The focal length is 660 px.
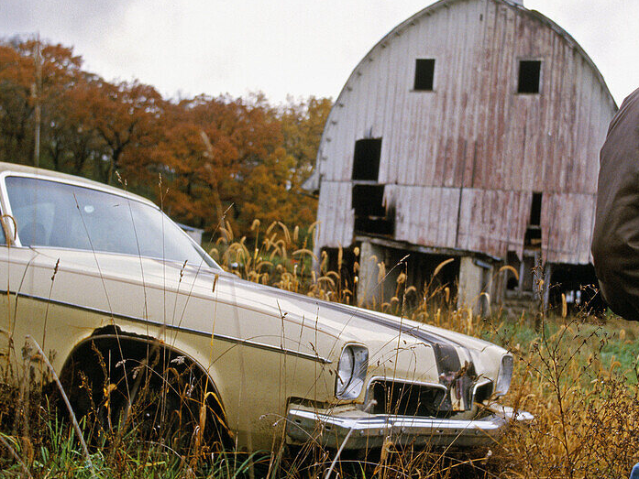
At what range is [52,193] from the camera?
3.86 m

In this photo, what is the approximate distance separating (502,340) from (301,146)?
37.5 metres

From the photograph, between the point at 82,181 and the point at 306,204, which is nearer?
the point at 82,181

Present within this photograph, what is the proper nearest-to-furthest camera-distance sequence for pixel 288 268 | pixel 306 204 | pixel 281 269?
pixel 281 269 < pixel 288 268 < pixel 306 204

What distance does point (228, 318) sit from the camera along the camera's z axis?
2.87m

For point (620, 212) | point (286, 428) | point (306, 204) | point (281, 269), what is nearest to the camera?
point (620, 212)

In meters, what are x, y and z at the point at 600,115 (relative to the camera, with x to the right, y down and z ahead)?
(6.49, -2.87, 14.77)

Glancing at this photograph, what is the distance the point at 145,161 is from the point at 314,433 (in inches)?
1336

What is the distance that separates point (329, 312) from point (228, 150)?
29566 millimetres

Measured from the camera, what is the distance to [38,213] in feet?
12.2

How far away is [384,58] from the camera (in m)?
16.7

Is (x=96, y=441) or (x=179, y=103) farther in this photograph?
(x=179, y=103)

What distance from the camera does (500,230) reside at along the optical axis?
15.5m

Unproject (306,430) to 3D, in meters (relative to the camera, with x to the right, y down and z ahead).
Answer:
(-0.05, 0.75, 2.64)

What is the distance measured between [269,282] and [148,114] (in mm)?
31339

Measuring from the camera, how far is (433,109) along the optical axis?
16.1m

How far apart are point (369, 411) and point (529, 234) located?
532 inches

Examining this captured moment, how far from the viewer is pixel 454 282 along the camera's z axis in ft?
48.3

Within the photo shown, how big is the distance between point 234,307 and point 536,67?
14443 mm

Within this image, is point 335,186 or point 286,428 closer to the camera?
point 286,428

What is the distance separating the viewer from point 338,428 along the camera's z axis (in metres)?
2.57

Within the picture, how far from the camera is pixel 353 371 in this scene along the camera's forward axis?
2801mm

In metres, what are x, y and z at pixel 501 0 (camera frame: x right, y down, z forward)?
(4.41, -5.83, 15.63)
